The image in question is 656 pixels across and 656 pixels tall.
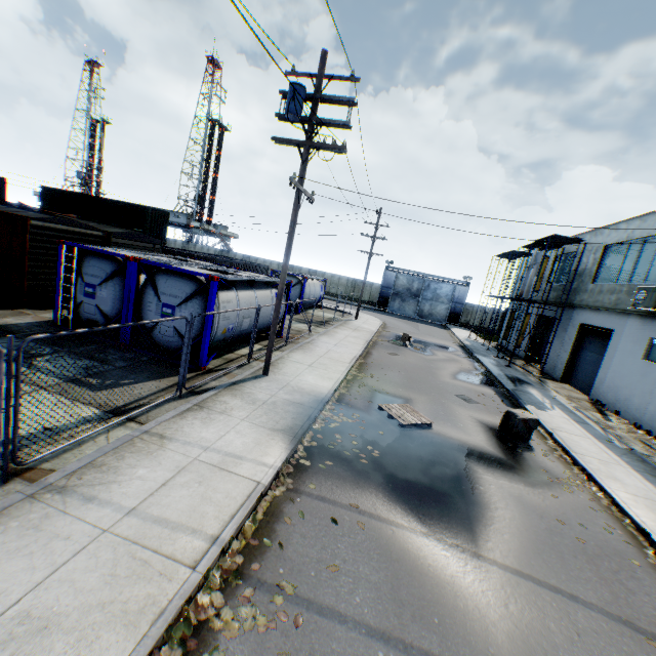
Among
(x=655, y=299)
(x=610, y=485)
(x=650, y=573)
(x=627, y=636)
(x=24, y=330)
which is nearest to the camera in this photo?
(x=627, y=636)

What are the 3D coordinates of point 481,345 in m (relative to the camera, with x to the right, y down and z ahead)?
(14.18, 1.66, 30.36)

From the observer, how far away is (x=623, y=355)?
1598 centimetres

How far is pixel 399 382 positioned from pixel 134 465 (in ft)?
35.4

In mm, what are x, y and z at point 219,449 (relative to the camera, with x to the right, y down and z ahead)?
(-2176, 2445, 6602)

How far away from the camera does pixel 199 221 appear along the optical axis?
62.0 m

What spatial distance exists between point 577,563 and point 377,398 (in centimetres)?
680

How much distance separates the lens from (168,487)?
210 inches

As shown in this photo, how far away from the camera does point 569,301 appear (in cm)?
2222

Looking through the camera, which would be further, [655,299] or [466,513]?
[655,299]

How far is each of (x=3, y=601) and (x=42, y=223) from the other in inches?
539

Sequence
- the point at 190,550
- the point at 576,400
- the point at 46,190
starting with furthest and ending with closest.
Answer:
1. the point at 46,190
2. the point at 576,400
3. the point at 190,550

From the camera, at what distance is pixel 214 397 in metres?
8.81

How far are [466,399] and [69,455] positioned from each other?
1340 centimetres

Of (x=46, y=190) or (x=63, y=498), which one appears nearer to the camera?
(x=63, y=498)

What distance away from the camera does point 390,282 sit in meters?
46.4

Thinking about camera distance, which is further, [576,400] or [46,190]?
[46,190]

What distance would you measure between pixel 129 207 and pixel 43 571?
106 ft

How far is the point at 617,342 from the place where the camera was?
1664cm

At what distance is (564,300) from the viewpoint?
23.0m

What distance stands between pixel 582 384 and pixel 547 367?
4.12 metres

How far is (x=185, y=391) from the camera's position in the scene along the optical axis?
8797 mm

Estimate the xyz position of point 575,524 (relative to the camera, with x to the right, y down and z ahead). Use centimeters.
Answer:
(527, 418, 698)
